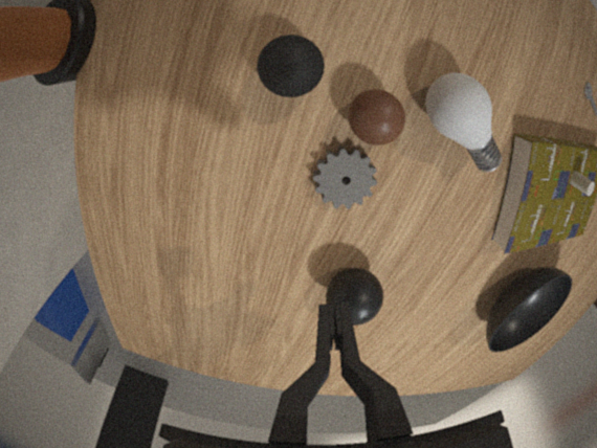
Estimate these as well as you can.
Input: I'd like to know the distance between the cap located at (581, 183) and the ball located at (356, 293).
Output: 27 centimetres.
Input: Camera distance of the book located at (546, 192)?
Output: 17 centimetres.
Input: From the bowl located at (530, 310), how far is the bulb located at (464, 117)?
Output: 38 centimetres.
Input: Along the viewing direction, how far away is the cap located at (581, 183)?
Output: 15 centimetres.
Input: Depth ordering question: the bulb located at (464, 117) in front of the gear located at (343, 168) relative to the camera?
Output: Yes.
